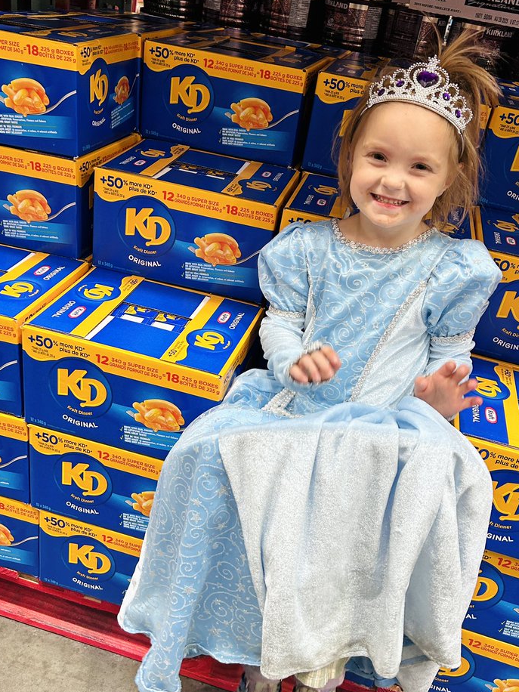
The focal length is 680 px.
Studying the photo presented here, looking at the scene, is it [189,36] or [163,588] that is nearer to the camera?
[163,588]

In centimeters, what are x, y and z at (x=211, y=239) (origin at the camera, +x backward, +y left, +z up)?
(-130, 9, 20)

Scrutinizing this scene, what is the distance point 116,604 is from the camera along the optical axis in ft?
4.71

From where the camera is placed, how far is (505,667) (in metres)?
1.26

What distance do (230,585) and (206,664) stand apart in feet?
1.43

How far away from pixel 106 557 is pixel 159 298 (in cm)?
54

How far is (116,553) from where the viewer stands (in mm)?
1368

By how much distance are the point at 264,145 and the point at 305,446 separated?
72 cm

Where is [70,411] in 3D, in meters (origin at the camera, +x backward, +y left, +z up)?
(-1.24, 0.34, -0.12)

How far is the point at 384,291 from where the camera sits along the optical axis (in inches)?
43.6

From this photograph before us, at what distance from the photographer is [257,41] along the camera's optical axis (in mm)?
1584

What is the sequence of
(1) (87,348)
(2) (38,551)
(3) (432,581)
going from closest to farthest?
(3) (432,581) → (1) (87,348) → (2) (38,551)

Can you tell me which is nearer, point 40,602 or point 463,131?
point 463,131

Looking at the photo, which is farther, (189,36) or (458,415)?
(189,36)

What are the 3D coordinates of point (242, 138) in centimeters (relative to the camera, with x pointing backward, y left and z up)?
(-141, 3, 43)

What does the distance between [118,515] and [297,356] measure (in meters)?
0.54

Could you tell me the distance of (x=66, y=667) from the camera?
4.63ft

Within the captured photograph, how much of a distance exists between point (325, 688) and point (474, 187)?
91 cm

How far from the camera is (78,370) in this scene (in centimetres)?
119

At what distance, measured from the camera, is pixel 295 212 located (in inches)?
48.2

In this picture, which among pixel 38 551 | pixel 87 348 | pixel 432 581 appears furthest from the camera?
pixel 38 551

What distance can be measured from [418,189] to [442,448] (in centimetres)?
38

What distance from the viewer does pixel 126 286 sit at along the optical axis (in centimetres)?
135
